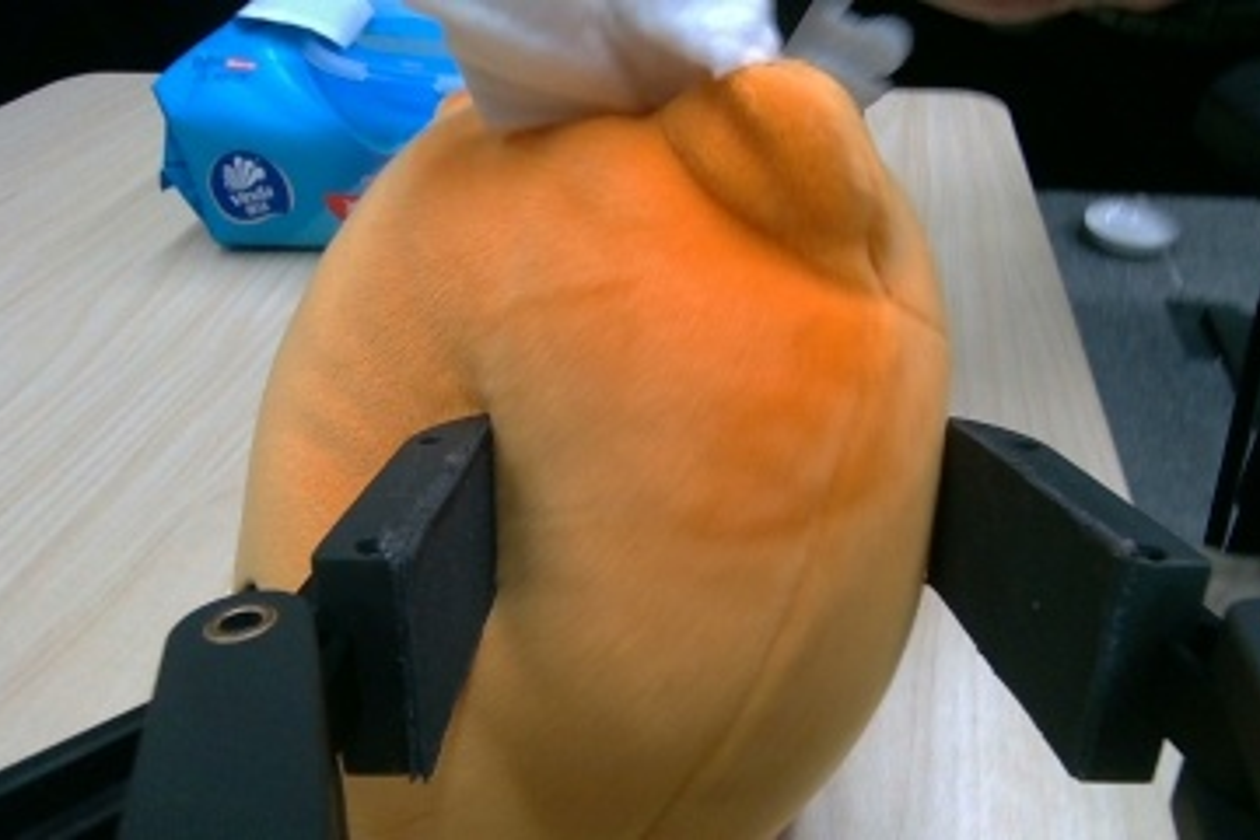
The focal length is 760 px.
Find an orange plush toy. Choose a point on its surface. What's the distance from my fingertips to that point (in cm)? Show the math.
Where the fingertips would meet: pixel (715, 470), depth ≈ 11.4 cm
Orange plush toy: pixel (638, 278), depth ≈ 9.9 cm
Forward = object depth − fingertip depth = 9.9 − 11.4 = -1.5 cm
Right of the fingertips ≈ -1.1 cm
Down from the fingertips ≈ -2.6 cm
Total distance = √(forward² + right² + down²) = √((-1.5)² + (-1.1)² + (-2.6)²) = 3.2 cm
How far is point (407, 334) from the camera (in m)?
0.094
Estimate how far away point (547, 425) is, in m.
0.086
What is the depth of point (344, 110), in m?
0.279
